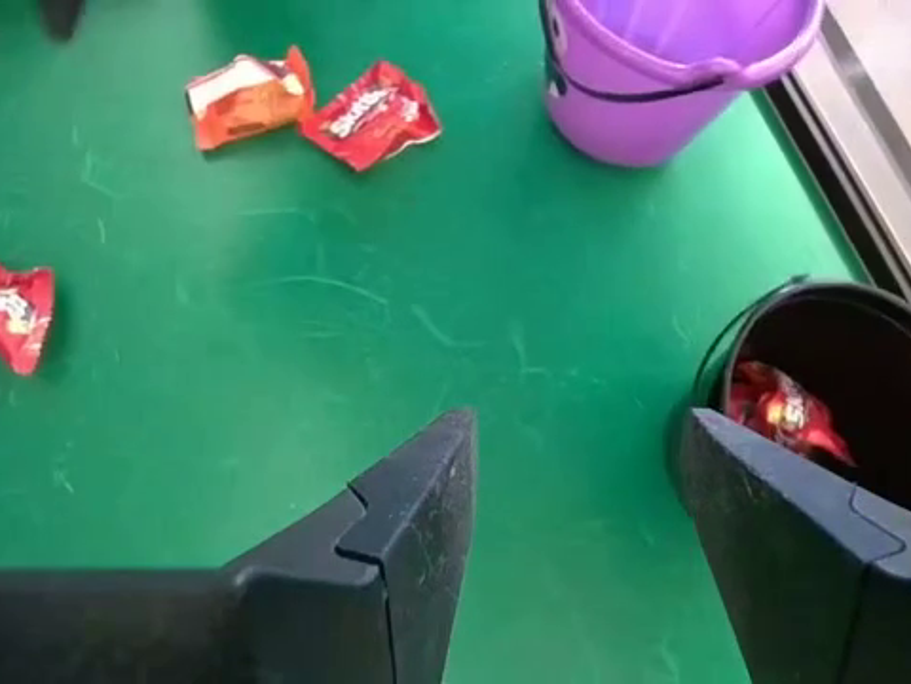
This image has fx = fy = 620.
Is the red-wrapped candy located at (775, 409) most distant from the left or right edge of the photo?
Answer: left
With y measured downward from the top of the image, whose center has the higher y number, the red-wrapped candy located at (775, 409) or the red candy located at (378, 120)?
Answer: the red-wrapped candy
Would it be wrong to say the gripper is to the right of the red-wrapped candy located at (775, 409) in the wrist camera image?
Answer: yes
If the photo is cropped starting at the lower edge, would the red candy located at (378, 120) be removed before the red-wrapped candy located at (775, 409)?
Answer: no
